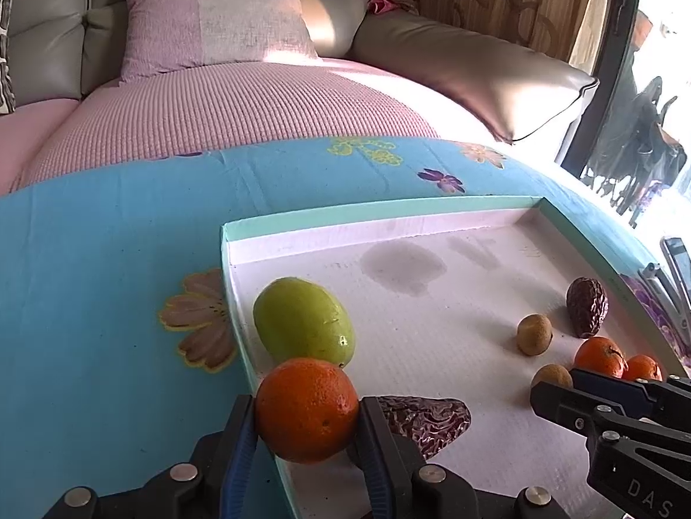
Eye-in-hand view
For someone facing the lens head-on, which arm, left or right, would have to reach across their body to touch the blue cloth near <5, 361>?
left
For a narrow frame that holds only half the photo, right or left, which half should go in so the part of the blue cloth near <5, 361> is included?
left
